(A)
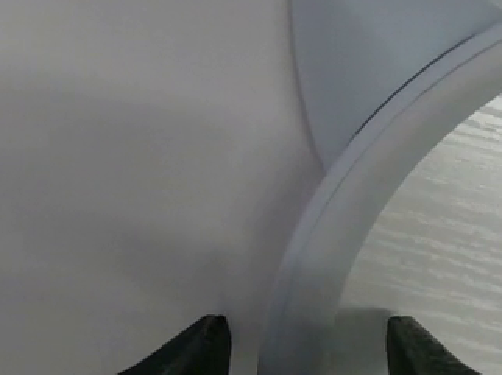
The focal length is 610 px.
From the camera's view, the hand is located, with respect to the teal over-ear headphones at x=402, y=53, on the left.
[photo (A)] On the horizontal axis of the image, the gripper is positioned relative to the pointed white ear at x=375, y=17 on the left.
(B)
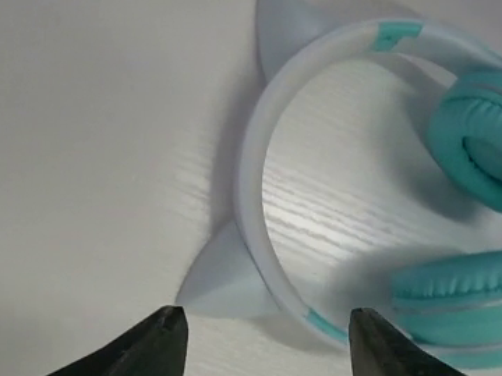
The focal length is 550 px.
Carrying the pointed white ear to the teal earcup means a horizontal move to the right in the frame.
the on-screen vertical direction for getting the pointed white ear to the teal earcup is down
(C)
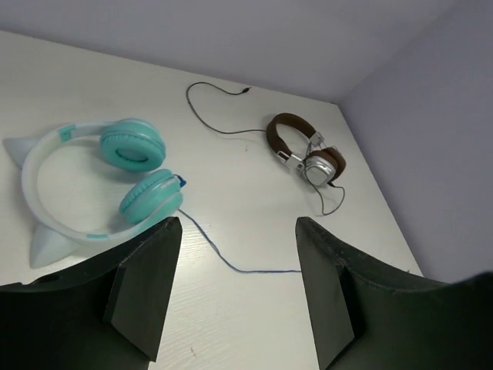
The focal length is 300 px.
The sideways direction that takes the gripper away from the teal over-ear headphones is right.
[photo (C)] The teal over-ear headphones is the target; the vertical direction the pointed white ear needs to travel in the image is up.
